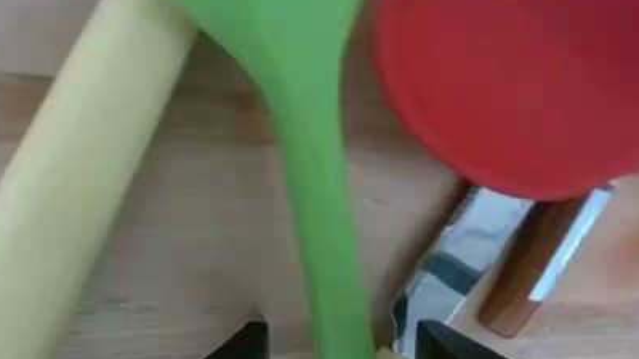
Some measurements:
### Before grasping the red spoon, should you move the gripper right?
Yep

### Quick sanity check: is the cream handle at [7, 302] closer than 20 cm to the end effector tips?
Yep

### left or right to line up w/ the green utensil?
Left

